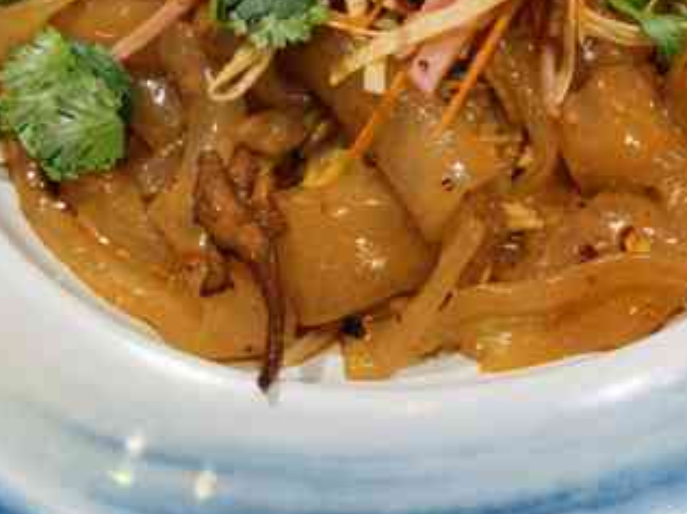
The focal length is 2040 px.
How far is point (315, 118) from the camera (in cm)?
48.6
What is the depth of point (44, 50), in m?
0.486
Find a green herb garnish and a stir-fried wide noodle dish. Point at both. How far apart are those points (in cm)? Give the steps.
Green herb garnish: at (66, 105), depth ≈ 48.0 cm
Stir-fried wide noodle dish: at (417, 29), depth ≈ 47.0 cm
Gap across the image ≈ 8.5 cm
Depth gap = 48.0 - 47.0 = 1.0 cm
Straight-line distance = sqrt(gap across the image^2 + depth gap^2) = sqrt(8.5^2 + 1.0^2) = 8.6 cm
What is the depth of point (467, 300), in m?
0.463
